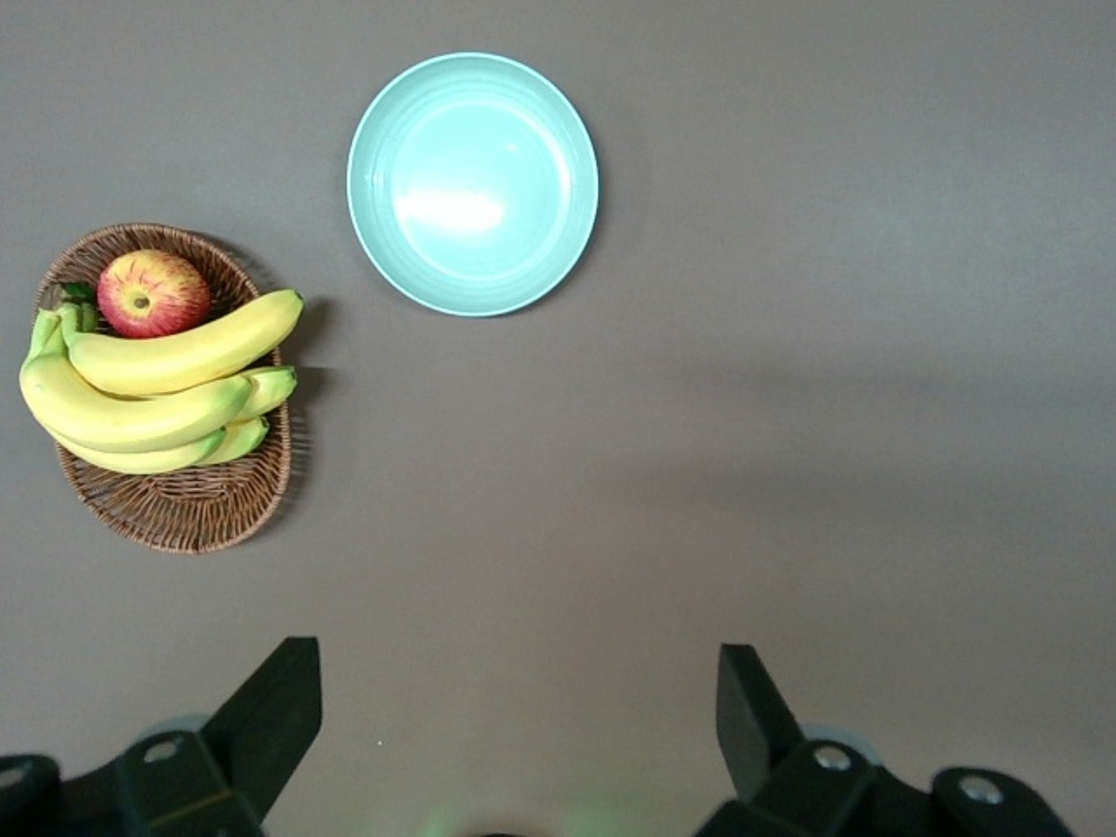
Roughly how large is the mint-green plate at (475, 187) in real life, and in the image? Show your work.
Physical size ≈ 19.7 cm
Opposite edges: (472, 53), (472, 314)
Apparent size = 314 - 53 = 261 px
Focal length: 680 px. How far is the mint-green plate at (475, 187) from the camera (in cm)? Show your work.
Depth = focal length · physical size / apparent size = 680 · 19.7 / 261 = 51.3 cm
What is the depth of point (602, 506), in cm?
60.8
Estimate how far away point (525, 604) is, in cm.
62.9
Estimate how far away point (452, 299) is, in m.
0.554
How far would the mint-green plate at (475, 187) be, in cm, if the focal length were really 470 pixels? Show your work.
Depth = focal length · physical size / apparent size = 470 · 19.7 / 261 = 35.5 cm
